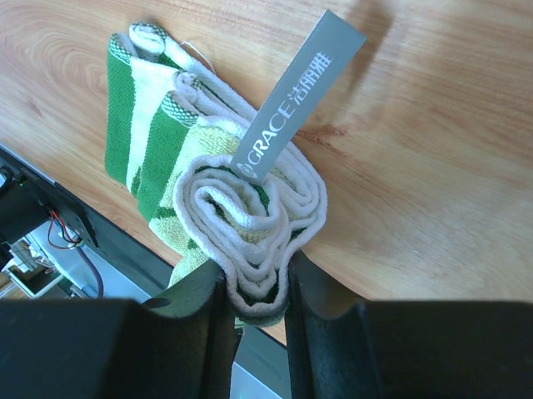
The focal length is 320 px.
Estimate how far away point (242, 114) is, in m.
0.12
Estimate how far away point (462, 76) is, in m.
0.08
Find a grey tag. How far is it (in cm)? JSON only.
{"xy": [334, 41], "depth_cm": 8.5}
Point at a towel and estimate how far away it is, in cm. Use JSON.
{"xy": [175, 149], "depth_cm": 13.8}
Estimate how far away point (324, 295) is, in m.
0.08
